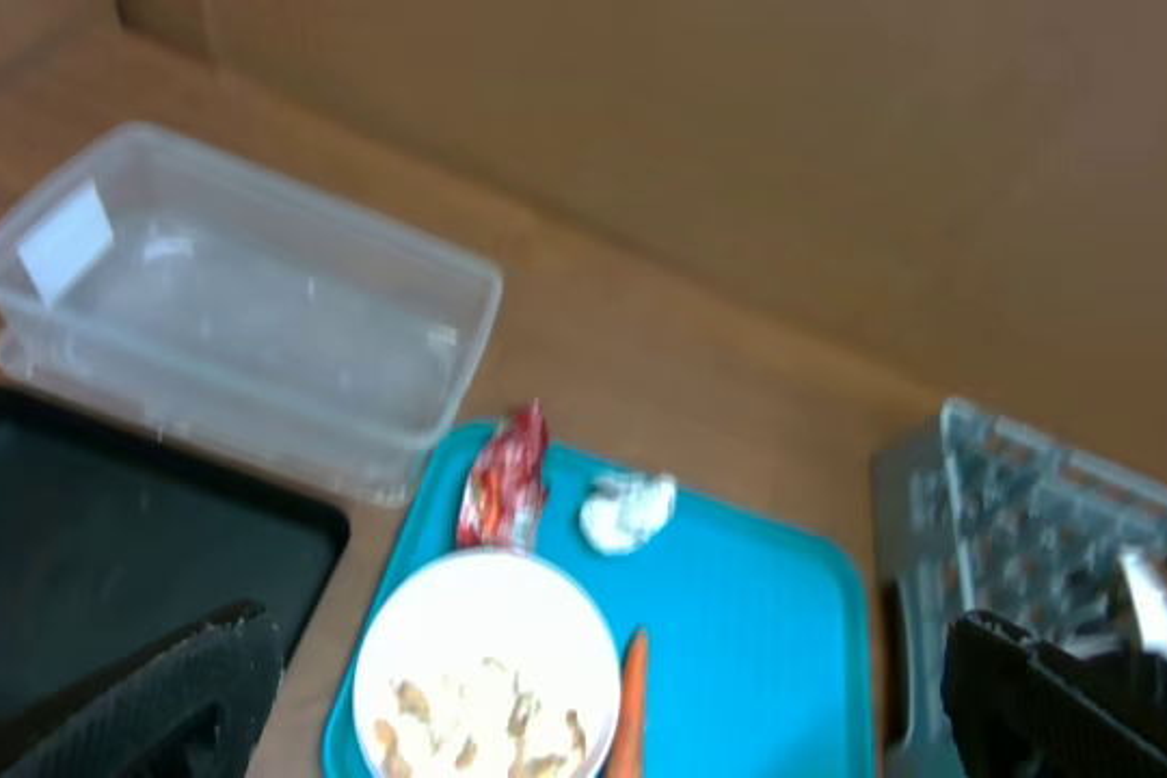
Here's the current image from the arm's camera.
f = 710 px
To land on the black shallow rectangular tray at pixel x=96, y=537, should the small orange carrot at pixel x=627, y=746 move up or down on screen? Answer: Up.
As the image shows it, is the red wrapper at pixel x=504, y=495 left or right of the black shallow rectangular tray at pixel x=96, y=537? Answer: Right.
To end up at the small orange carrot at pixel x=627, y=746, should the black shallow rectangular tray at pixel x=96, y=537 be nudged left or right? Answer: Right.
Does the red wrapper at pixel x=504, y=495 measure more than 140 millimeters in width? (Y/N) Answer: N.
